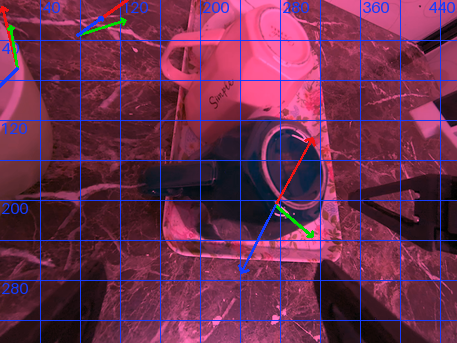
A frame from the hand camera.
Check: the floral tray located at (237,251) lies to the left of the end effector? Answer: no
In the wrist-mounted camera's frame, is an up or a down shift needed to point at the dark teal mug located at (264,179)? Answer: up
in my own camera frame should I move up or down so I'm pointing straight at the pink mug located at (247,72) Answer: up
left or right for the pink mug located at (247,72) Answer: right
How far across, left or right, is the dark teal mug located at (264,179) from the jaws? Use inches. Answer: right by 1.1 inches
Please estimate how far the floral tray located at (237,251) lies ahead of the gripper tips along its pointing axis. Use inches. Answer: 3.3 inches
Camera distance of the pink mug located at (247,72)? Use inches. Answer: 5.9 inches
